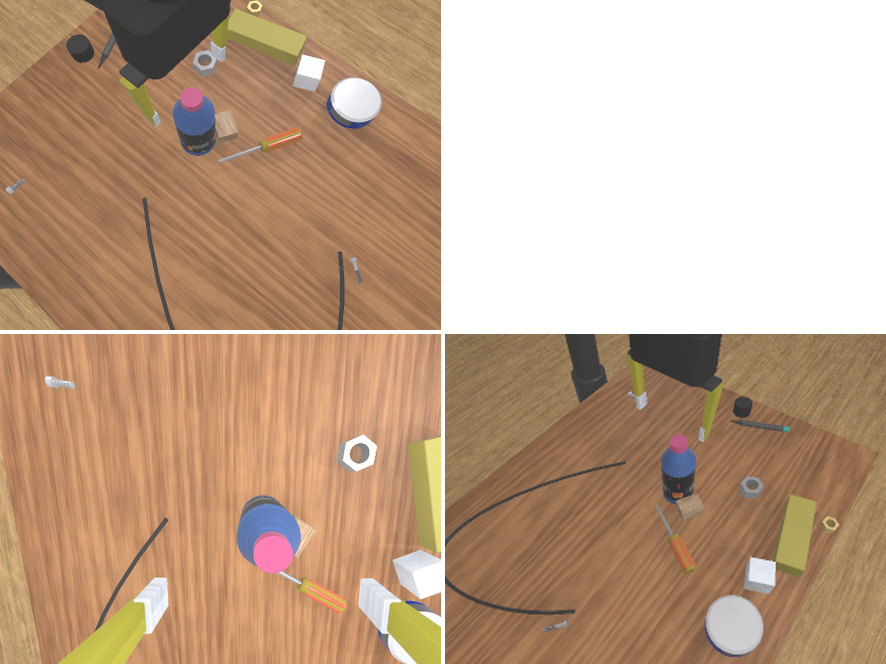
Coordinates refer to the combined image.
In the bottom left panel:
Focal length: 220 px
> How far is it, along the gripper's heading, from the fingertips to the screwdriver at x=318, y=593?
approx. 165 mm
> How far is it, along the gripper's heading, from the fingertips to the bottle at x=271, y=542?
approx. 43 mm
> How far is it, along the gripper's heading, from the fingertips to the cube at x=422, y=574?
approx. 145 mm
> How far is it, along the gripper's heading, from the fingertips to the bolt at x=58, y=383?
approx. 179 mm
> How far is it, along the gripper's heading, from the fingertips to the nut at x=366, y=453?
approx. 173 mm
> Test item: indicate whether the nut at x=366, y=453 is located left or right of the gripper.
right
